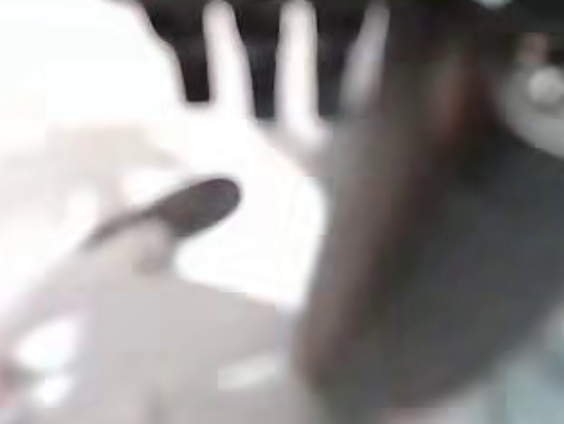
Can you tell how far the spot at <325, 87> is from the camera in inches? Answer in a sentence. The spot at <325, 87> is at a depth of 6.5 inches.
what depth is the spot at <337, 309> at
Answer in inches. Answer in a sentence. The spot at <337, 309> is at a depth of 3.5 inches.
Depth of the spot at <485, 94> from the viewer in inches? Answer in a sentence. The z-distance from the camera to the spot at <485, 94> is 1.9 inches.
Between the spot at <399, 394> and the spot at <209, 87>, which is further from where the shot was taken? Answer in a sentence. In this photo, of the spot at <209, 87> and the spot at <399, 394>, the more distant one is the spot at <209, 87>.
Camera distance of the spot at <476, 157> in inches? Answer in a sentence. The distance between the lens and the spot at <476, 157> is 2.1 inches.
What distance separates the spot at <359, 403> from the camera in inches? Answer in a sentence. The camera is separated from the spot at <359, 403> by 4.0 inches.
